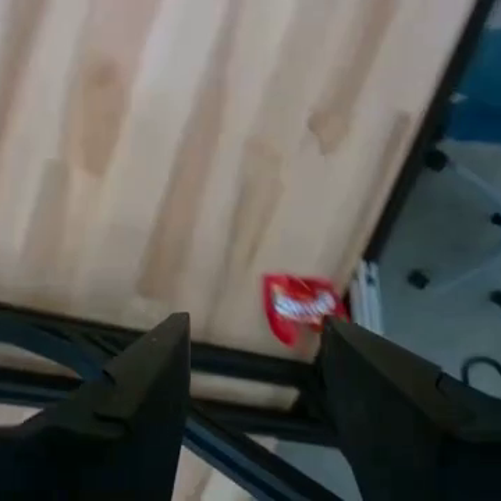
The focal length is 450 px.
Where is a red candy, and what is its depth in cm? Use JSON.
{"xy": [301, 302], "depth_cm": 38.8}
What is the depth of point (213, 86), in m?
0.325
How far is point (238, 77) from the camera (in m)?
0.327
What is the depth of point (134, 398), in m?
0.065
